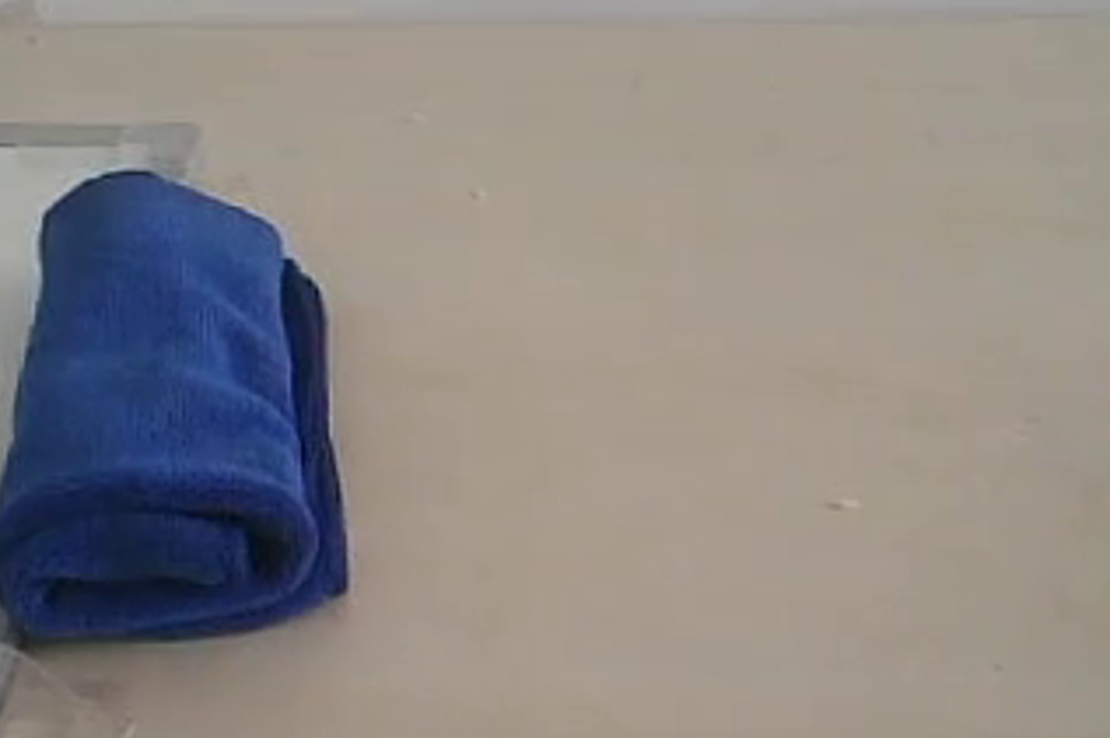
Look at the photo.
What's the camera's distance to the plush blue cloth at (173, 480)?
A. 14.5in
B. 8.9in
A

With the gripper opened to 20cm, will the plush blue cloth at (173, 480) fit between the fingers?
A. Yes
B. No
A

